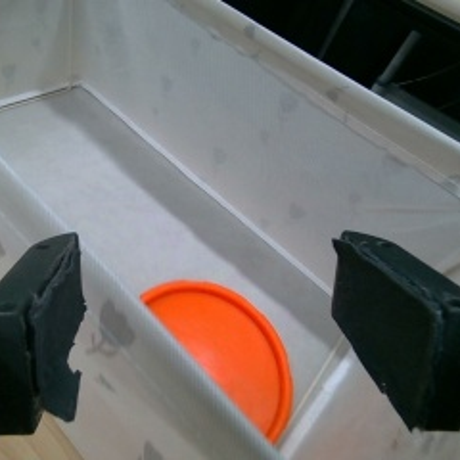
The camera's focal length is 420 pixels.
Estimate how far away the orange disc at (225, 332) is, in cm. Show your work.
Physical size ≈ 13.7 cm
Edge pixels: (177, 280), (292, 406)
Size in pixels = √((292 - 177)² + (406 - 280)²) = 171 px
Depth = focal length · physical size / size in pixels = 420 · 13.7 / 171 = 33.6 cm
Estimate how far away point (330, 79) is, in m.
0.330
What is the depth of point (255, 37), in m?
0.352
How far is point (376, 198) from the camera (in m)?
0.355
